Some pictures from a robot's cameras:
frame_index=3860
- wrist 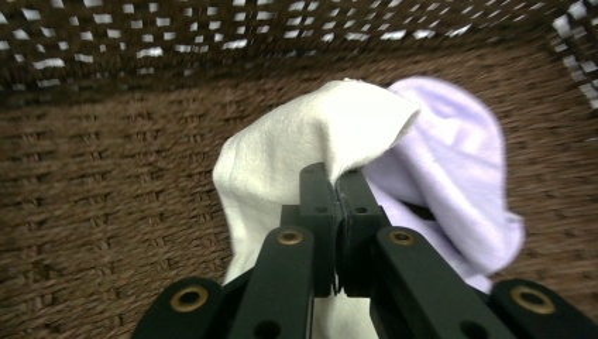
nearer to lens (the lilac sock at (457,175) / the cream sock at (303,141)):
cream sock
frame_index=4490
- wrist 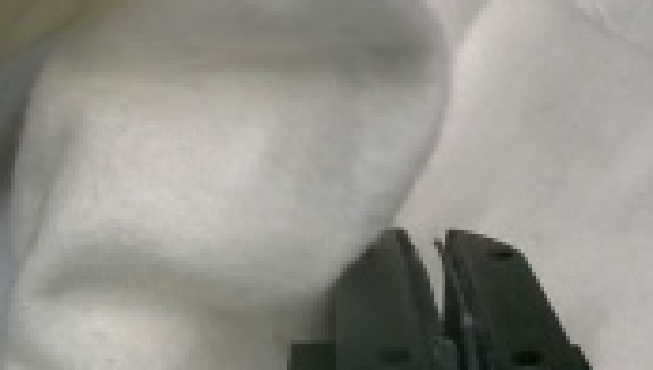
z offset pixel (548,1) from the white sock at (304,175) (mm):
46
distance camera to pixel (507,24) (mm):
131
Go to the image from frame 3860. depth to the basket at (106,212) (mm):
152
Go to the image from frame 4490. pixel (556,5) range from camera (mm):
134
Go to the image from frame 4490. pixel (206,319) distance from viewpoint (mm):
88
